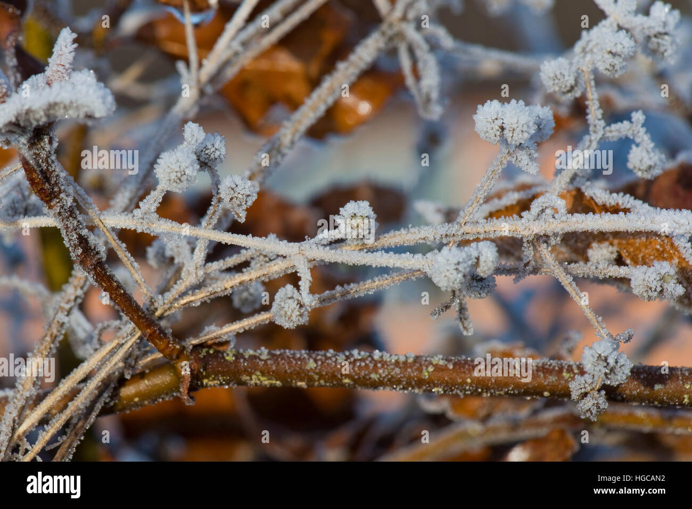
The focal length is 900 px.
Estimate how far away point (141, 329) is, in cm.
14.4
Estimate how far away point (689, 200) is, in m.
0.16
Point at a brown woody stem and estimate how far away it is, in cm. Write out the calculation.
Location: (85, 242)
Edge pixels: (30, 138), (183, 396)
Span in the image = √((183 - 30)² + (396 - 138)²) = 300 px
Physical span ≈ 4.4 cm
Depth = focal length × physical span / span in the image = 900 × 4.4 / 300 = 13.2 cm
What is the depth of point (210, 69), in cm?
18.6
